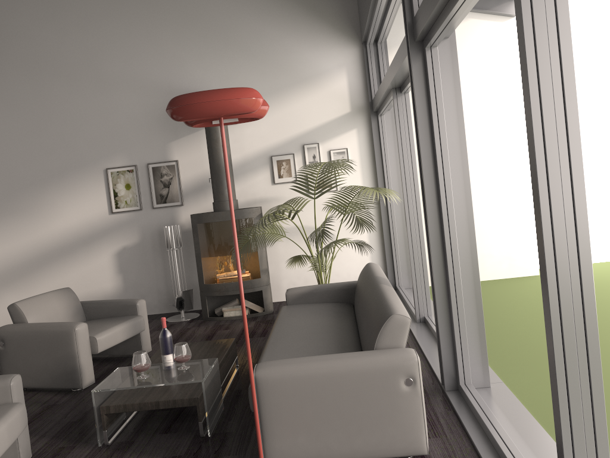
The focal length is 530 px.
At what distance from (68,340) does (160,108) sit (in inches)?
134

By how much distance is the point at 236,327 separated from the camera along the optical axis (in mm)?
5633

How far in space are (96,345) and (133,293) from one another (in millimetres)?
2603

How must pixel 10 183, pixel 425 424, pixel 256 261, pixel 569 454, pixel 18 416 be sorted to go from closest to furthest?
pixel 569 454
pixel 425 424
pixel 18 416
pixel 256 261
pixel 10 183

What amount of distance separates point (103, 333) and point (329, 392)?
8.14ft

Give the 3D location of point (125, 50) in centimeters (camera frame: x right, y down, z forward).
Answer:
(-225, -198, 665)

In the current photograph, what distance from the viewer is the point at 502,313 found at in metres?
5.04

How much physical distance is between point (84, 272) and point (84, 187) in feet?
3.60

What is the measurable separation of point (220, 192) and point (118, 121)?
181 cm

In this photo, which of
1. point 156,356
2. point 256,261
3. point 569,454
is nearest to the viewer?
point 569,454

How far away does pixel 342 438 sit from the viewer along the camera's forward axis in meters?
2.60

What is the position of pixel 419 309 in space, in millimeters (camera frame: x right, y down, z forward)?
(1073, 946, 4966)

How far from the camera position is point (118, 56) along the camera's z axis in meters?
6.65

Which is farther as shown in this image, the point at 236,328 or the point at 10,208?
the point at 10,208

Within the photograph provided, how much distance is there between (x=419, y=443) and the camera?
8.49ft

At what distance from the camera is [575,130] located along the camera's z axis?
1.69m

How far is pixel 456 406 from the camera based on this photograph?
312cm

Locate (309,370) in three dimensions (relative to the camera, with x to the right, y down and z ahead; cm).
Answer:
(2, 80, 260)

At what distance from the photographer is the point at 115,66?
21.9 ft

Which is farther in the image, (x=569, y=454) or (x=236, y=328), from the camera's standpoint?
(x=236, y=328)

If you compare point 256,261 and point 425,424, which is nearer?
point 425,424

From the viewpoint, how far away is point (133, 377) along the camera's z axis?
3.30 metres

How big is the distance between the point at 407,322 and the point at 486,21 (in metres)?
4.97
